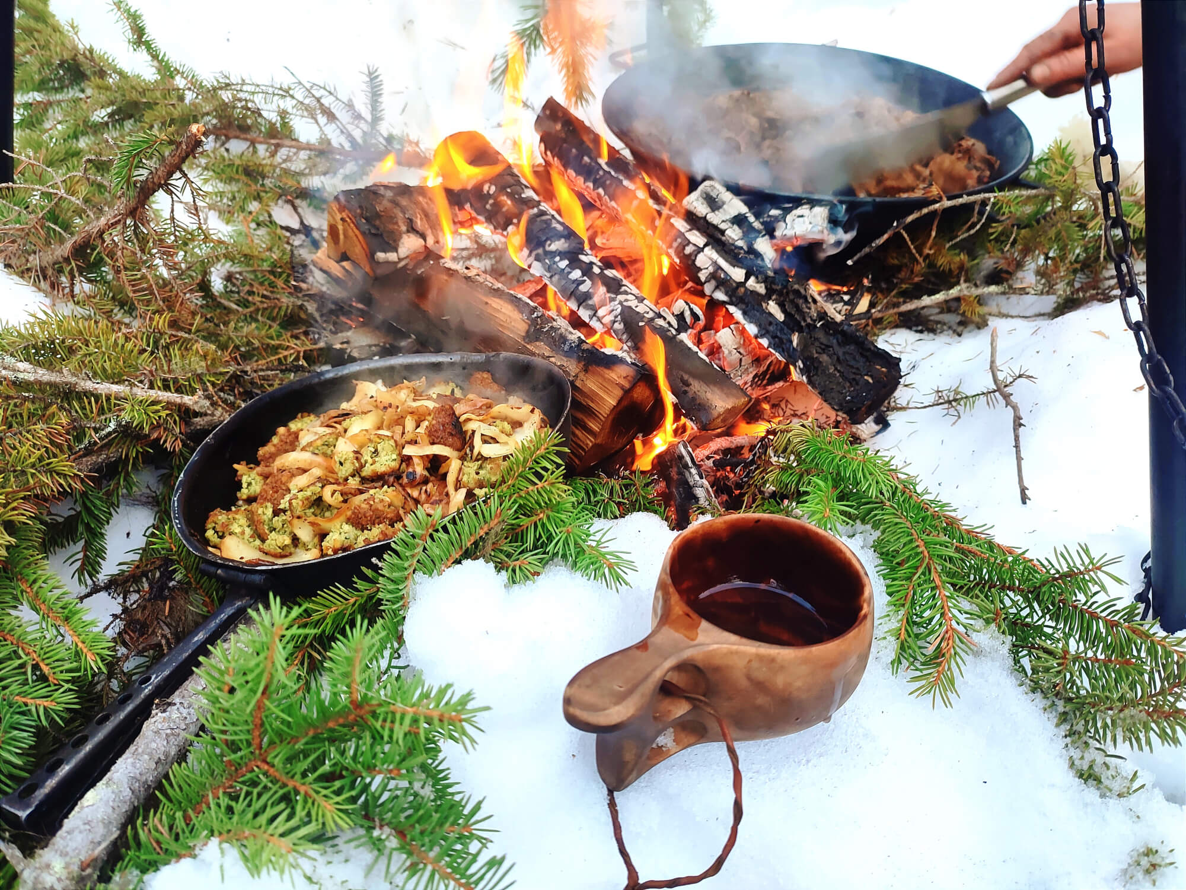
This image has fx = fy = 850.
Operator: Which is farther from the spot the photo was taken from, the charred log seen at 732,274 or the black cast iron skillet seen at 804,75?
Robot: The black cast iron skillet
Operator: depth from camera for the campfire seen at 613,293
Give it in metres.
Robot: 0.655 metres
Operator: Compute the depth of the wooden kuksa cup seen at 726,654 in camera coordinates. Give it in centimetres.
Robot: 34.1 centimetres
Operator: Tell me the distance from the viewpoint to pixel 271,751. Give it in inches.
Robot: 13.0 inches
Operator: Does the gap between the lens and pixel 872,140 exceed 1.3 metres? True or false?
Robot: False
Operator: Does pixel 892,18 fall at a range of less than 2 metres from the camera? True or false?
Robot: True
